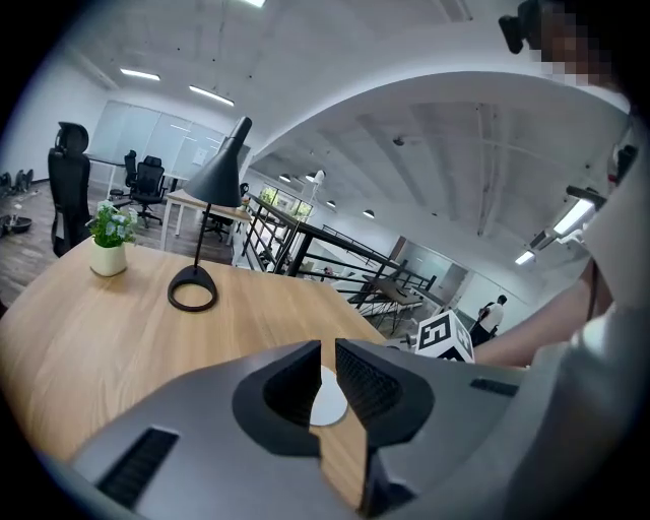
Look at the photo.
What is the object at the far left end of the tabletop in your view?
It's a small potted plant with green leaves and pale flowers.
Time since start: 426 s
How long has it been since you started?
It has been 426 seconds since I started.
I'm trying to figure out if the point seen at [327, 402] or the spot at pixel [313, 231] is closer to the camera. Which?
The point seen at [327, 402].
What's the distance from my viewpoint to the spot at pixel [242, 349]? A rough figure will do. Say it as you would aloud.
Thirty centimetres.
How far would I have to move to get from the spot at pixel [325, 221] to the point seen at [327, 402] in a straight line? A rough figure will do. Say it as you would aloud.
Six hundred thirty-three centimetres.
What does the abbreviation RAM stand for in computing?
Random access memory
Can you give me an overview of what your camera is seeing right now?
I'm looking across a wooden table with a dark desk lamp and a small potted plant on it, with my gripper jaws in the foreground. Behind the table is a bright office-like room with black chairs, a dark railing and ceiling lights. A person is partly visible close by on the right, and another person is farther away.
